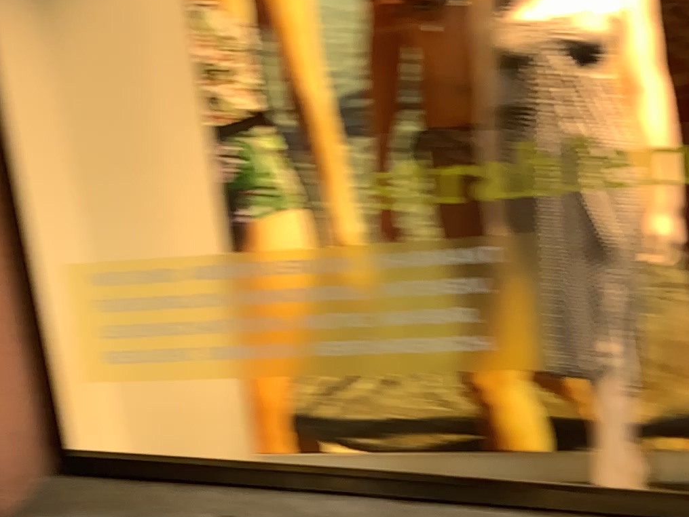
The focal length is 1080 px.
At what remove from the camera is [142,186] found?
3.36 metres

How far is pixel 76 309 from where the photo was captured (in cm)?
271

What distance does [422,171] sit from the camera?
3132 mm

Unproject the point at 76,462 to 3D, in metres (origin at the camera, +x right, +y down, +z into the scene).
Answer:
(-0.74, 0.56, 2.92)

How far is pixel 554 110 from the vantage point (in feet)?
9.00

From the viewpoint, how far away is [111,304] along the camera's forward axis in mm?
2669

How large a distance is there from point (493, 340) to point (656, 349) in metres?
0.63

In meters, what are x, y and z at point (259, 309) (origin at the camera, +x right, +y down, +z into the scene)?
(-0.20, 0.12, 2.60)

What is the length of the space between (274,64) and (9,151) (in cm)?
86

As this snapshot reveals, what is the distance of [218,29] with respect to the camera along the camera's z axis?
3126 millimetres

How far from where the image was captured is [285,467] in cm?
279

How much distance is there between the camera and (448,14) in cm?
295

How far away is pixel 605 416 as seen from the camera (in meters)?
3.29

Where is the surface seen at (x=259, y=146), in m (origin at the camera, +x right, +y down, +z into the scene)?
(-0.25, -0.34, 3.23)

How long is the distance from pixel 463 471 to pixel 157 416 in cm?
105
